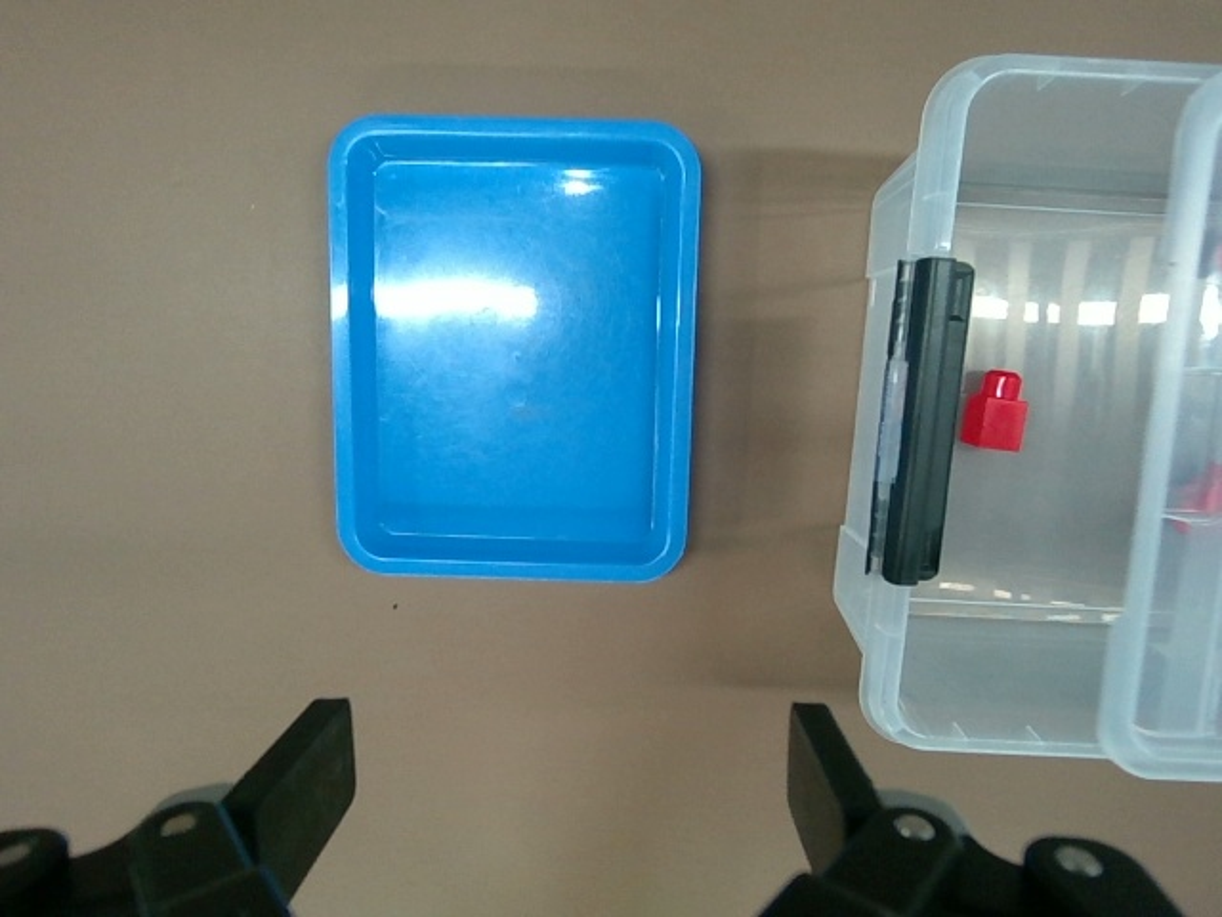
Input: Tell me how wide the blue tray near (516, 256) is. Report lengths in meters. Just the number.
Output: 0.261
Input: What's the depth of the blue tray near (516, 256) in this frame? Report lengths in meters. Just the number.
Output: 0.554
